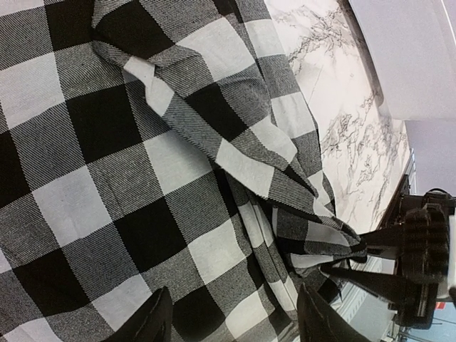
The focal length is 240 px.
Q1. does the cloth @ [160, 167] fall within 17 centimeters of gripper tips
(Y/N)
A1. Y.

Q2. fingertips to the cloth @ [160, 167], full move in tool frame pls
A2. Left by 4.8 centimeters, then up by 2.9 centimeters, then forward by 7.8 centimeters.

